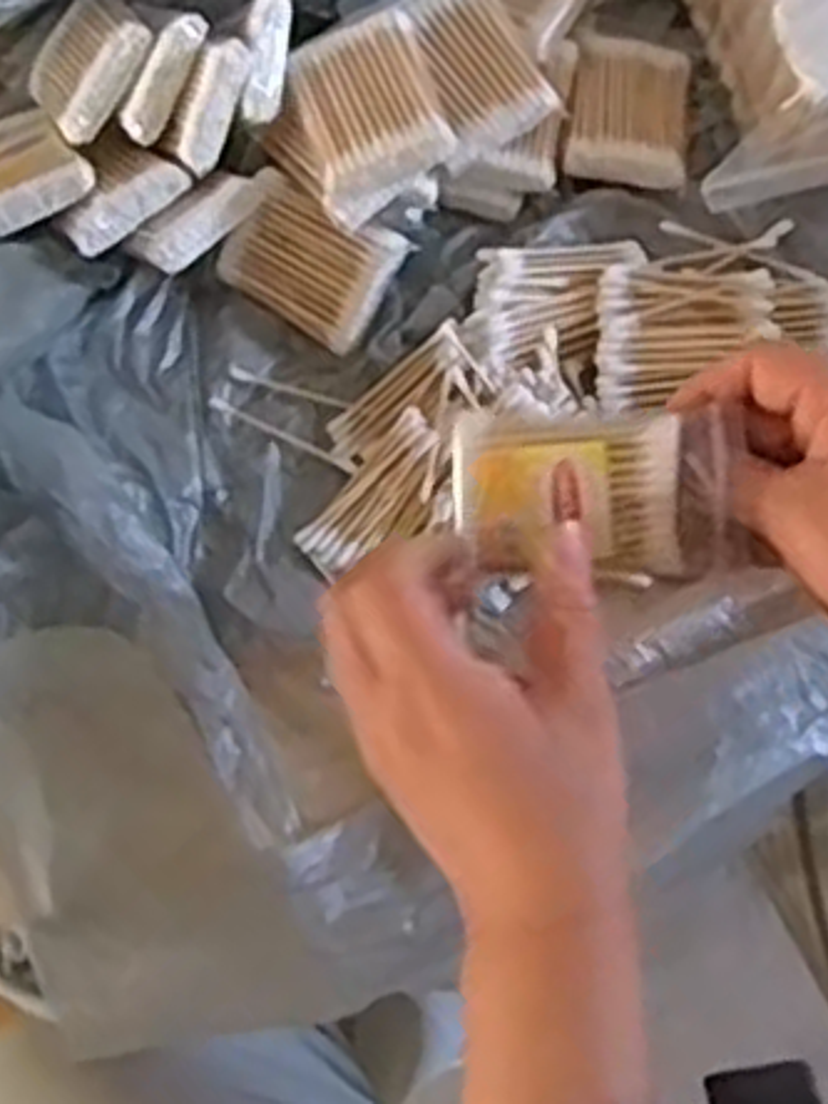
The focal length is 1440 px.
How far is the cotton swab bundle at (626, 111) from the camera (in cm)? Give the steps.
Opposite edges: (625, 38), (625, 185)
Physical size: about 6.7 cm
Apparent size = 185 - 38 = 147 px
Depth = focal length * physical size / apparent size = 1440 * 6.7 / 147 = 65.6 cm
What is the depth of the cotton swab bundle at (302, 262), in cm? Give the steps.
Opposite edges: (237, 226), (380, 305)
Physical size: about 7.1 cm
Apparent size = sqrt((380 - 237)^2 + (305 - 226)^2) = 163 px
Depth = focal length * physical size / apparent size = 1440 * 7.1 / 163 = 62.7 cm
